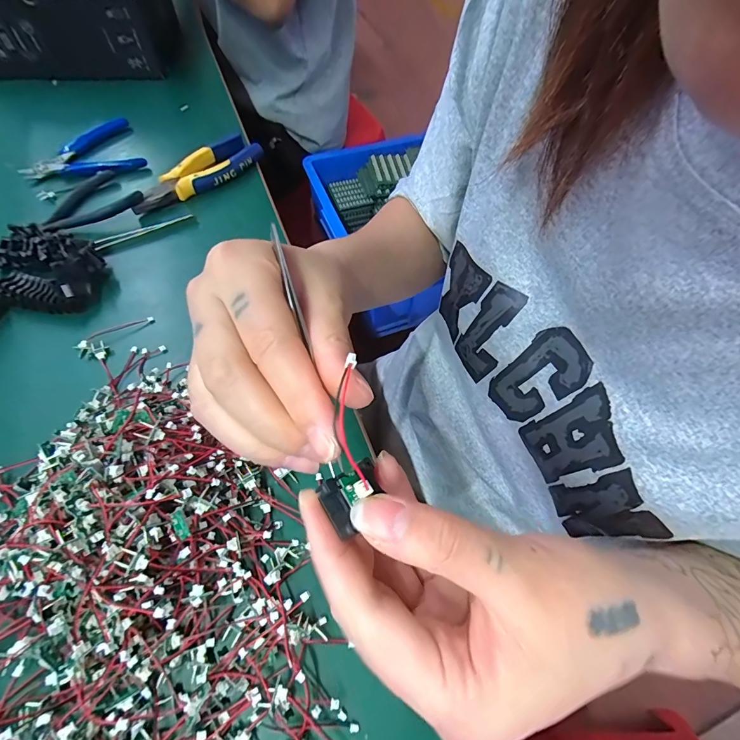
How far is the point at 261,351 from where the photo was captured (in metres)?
0.13

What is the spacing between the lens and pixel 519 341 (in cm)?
24.3

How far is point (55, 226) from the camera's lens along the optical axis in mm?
371

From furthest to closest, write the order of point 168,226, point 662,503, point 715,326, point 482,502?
point 168,226 → point 482,502 → point 662,503 → point 715,326

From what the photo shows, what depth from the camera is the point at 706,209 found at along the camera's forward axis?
132 mm

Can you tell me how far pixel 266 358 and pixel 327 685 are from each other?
207 mm

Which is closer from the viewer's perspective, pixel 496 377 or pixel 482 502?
pixel 496 377

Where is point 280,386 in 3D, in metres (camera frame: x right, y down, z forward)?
(-0.030, 0.006, 0.128)

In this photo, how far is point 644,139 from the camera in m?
0.15

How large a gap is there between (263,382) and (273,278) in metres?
0.04

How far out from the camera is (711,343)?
0.15 meters

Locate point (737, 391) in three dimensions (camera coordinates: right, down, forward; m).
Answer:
(0.147, 0.009, 0.150)

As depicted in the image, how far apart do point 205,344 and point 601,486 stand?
0.710ft

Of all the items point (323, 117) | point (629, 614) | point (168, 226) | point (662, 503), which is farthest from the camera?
point (323, 117)

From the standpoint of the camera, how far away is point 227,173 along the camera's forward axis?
42.0 cm

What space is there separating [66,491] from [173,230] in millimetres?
277

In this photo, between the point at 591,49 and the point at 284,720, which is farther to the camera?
the point at 284,720

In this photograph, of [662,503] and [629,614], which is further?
[662,503]

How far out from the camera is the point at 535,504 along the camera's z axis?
282 mm

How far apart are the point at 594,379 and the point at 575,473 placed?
0.06 m

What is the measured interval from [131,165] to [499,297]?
0.45 metres

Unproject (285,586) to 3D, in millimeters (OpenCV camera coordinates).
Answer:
(-53, 137, 238)

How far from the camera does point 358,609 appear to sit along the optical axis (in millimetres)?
117
